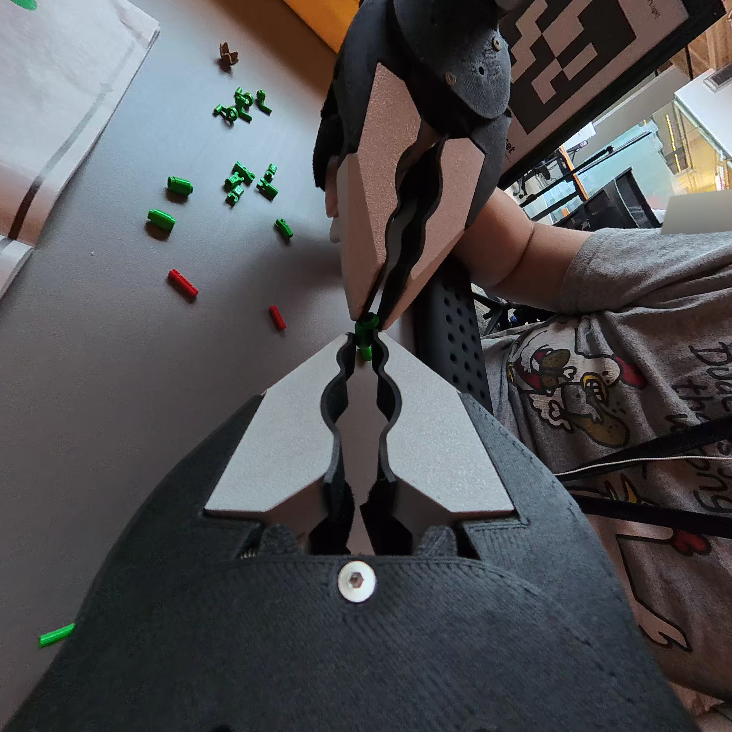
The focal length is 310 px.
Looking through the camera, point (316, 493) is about 7.0 cm away.
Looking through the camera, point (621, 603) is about 5.1 cm away.
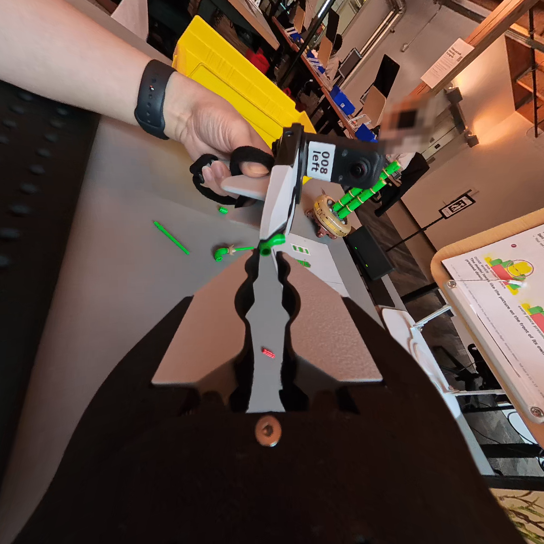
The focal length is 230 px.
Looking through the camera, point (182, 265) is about 24.1 cm away.
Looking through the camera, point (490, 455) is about 138.2 cm away.
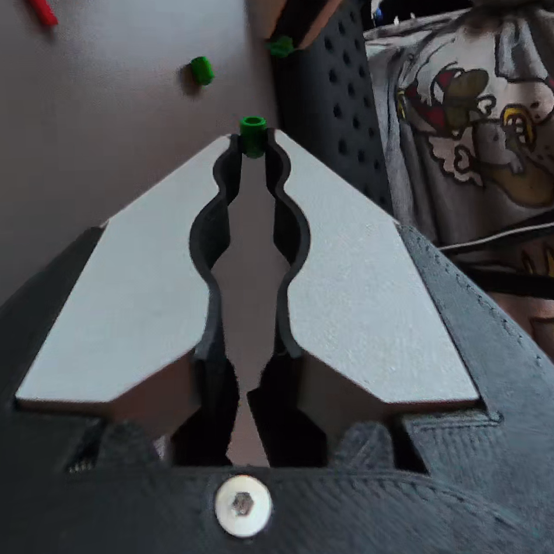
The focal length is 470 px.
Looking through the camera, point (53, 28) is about 13.4 cm away.
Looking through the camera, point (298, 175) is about 10.8 cm away.
